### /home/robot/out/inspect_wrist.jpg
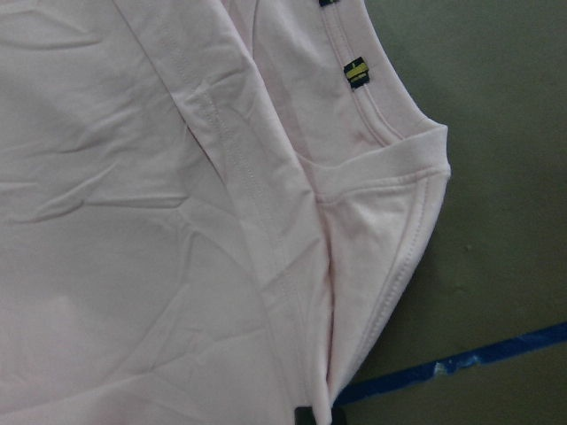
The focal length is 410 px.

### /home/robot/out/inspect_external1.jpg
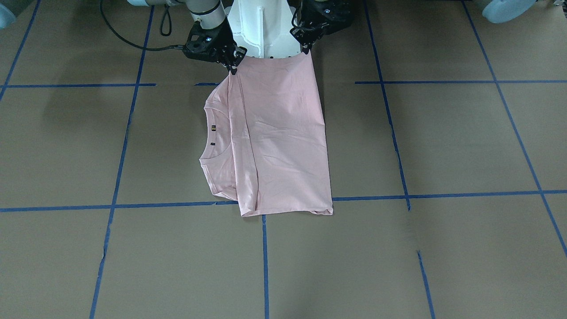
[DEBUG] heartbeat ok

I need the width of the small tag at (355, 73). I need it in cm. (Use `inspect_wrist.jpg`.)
1.3 cm.
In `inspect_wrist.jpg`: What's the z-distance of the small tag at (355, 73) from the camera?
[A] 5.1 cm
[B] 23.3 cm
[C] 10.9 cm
[B] 23.3 cm
